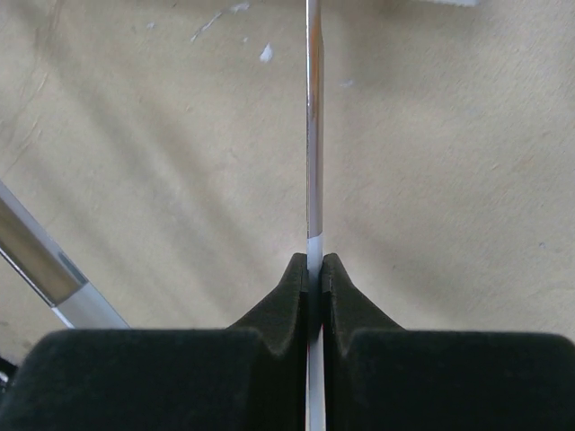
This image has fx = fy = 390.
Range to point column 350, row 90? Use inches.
About 6.6 inches.
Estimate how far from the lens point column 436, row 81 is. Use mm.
About 160 millimetres.
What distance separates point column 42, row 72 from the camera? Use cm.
19.2 centimetres, roughly.
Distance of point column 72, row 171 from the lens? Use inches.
It's roughly 8.0 inches from the lens.
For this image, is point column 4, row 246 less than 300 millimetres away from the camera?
yes
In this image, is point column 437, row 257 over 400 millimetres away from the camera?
no
